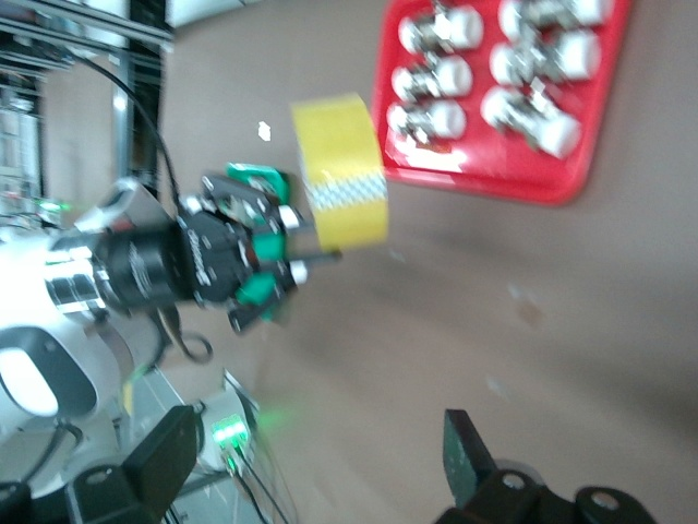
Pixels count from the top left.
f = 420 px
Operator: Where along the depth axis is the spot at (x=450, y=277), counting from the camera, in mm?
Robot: ~598 mm
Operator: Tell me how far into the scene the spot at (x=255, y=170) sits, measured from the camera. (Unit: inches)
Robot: ~36.9 in
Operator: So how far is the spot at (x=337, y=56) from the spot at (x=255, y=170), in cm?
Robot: ~31.1 cm
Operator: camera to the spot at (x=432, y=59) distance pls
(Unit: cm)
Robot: ~55.9 cm
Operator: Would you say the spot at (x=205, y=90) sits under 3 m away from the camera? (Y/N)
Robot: Y
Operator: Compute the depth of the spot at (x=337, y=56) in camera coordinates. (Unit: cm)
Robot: ~75.4 cm
